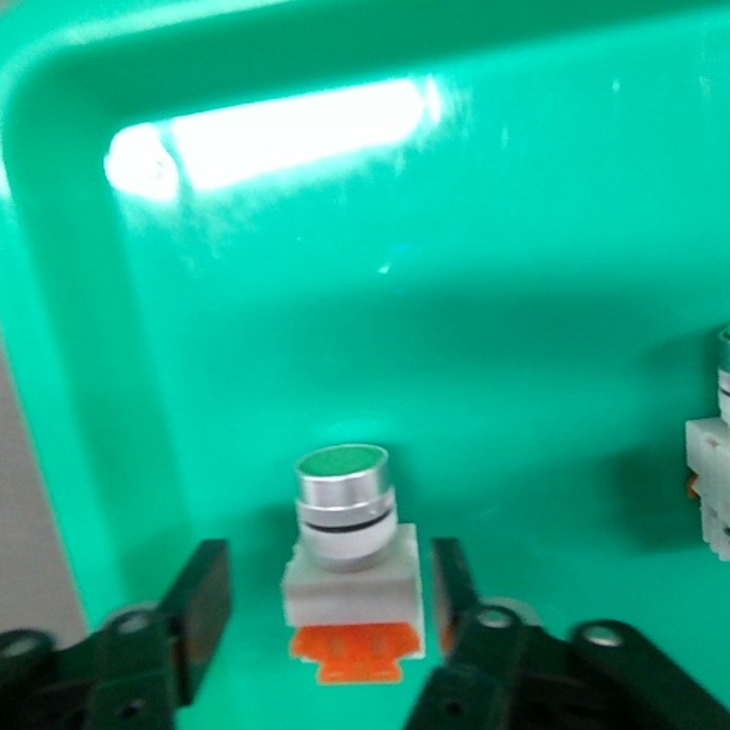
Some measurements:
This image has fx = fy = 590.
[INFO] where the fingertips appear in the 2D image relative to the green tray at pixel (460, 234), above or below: below
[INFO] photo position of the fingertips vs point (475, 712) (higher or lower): higher
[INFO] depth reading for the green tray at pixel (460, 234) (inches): 6.3
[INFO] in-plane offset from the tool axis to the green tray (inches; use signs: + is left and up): -1.4, 3.9
